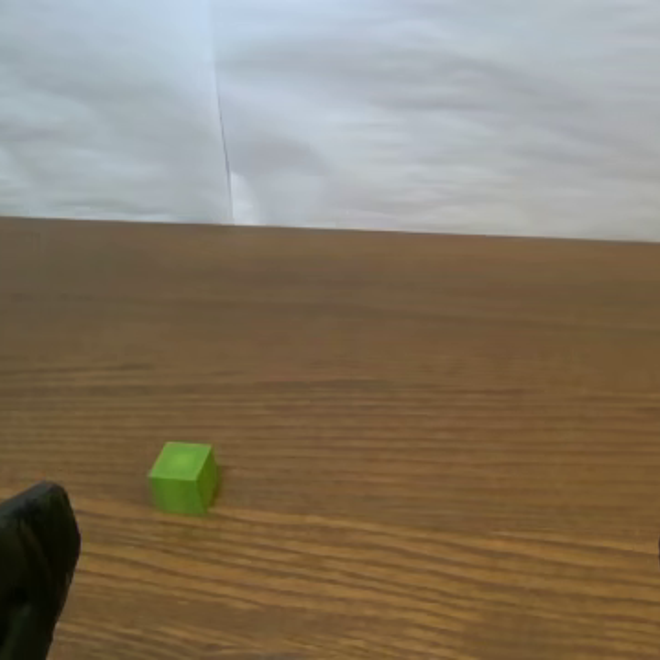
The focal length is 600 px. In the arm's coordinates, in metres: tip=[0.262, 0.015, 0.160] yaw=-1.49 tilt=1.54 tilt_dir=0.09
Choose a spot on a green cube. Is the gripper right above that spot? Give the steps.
Green cube: at (184, 475)
Spot straight below the gripper: below the picture
Error right in the picture ≈ -0.098 m
Error up in the picture ≈ 0.154 m
Picture right, in the arm's axes = (cos(yaw), sin(yaw)) = (cos(-1.49), sin(-1.49)) = (0.081, -0.997)
Picture up, in the arm's axes = (-sin(yaw), cos(yaw)) = (0.997, 0.081)
Move = error right · picture right + error up · picture up = -0.098 · (0.081, -0.997) + 0.154 · (0.997, 0.081) = (0.146, 0.110) m
Goal = tip + move = (0.262, 0.015) + (0.146, 0.110) = (0.408, 0.125) m
Distance to move = √(0.146² + 0.110²) = 0.183 m
Lined up (within 0.02 m)? 0.183 ≥ 0.02, so no
